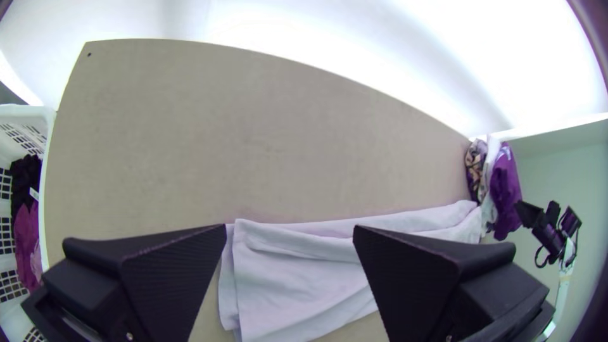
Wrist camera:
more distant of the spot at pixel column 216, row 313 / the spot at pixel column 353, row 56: The spot at pixel column 353, row 56
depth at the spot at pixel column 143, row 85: 21 centimetres
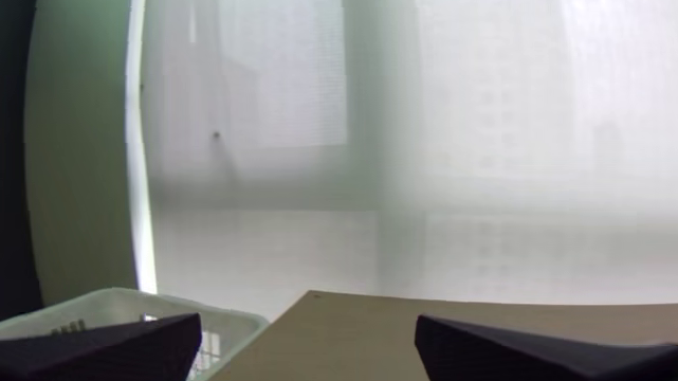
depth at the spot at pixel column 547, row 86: 53 centimetres
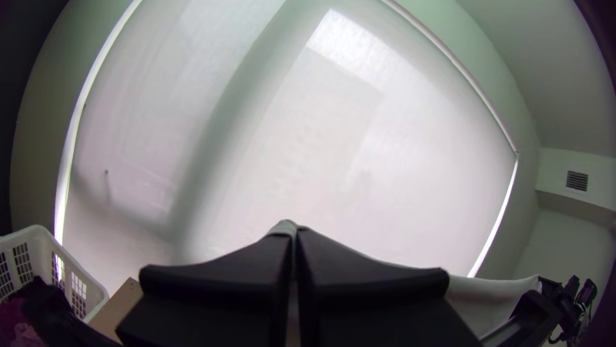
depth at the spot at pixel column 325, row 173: 62 centimetres
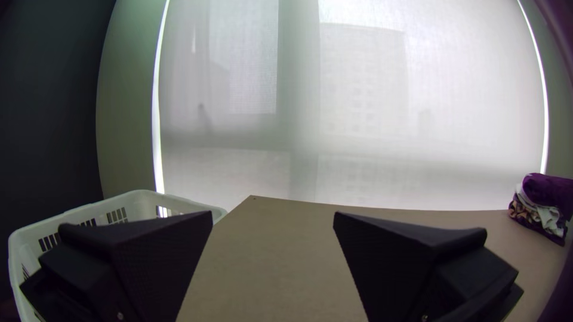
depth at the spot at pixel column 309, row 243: 36 centimetres
